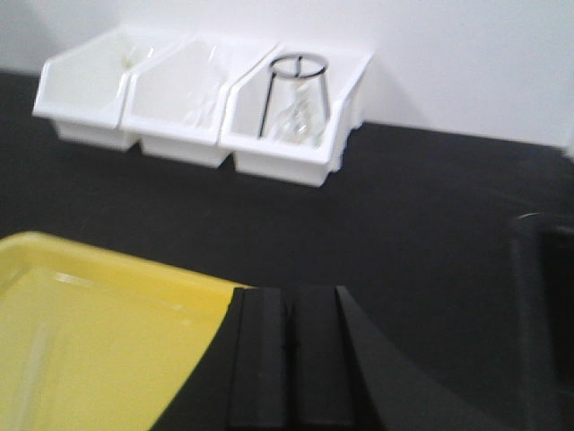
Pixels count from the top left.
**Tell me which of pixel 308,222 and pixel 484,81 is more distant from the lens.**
pixel 484,81

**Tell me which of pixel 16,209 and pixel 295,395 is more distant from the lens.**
pixel 16,209

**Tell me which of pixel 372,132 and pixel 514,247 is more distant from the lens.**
pixel 372,132

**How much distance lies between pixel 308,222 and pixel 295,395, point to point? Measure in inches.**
18.5 inches

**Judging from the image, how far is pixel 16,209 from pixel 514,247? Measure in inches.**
24.4 inches

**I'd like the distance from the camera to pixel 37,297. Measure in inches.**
18.2 inches

